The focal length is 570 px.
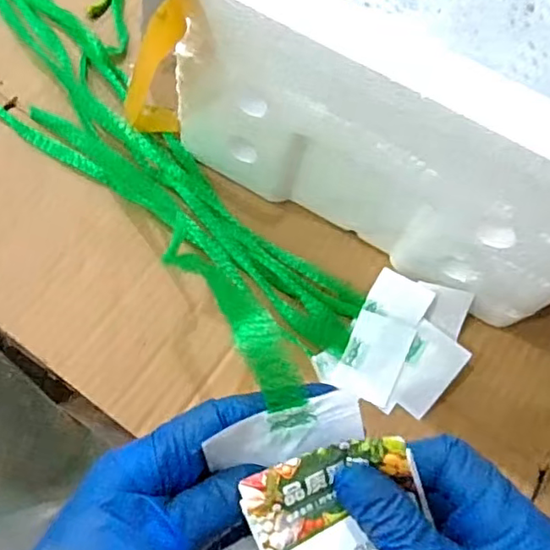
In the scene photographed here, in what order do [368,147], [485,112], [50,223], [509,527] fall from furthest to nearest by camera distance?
1. [50,223]
2. [368,147]
3. [485,112]
4. [509,527]

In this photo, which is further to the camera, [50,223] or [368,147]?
[50,223]

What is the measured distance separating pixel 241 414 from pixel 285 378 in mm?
21

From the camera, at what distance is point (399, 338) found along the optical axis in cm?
40.7

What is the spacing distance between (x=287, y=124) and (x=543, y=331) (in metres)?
0.242

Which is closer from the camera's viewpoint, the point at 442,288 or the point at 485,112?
the point at 485,112

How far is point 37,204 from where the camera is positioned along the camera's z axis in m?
0.426

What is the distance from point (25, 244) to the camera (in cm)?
41.2

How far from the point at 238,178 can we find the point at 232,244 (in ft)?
0.195

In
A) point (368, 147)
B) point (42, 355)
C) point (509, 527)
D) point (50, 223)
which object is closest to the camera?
point (509, 527)

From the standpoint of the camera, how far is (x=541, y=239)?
0.336 m

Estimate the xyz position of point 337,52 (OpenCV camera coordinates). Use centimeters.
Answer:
(3.0, -11.4, 30.2)

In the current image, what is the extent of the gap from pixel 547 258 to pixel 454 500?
0.191 meters

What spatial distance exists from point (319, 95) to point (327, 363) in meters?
0.179

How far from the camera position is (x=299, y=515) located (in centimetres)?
19.9

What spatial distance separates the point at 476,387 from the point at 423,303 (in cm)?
7.1

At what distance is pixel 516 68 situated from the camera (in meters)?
0.315

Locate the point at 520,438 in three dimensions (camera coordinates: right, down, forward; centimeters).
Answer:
(16.4, 11.2, 40.7)

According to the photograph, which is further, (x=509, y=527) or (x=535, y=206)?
(x=535, y=206)

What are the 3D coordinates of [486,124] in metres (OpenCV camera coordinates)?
(0.101, -0.073, 0.294)

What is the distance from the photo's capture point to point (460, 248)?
1.251 feet

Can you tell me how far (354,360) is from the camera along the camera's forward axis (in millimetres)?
404

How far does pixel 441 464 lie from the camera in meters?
0.208
